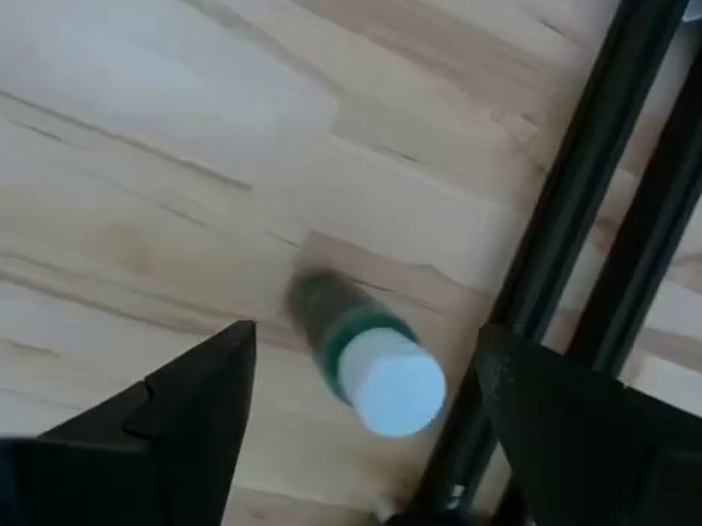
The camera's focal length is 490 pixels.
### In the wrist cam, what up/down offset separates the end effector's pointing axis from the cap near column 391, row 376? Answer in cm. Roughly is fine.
Down 2 cm.

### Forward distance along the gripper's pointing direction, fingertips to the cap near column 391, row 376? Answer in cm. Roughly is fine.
2 cm.

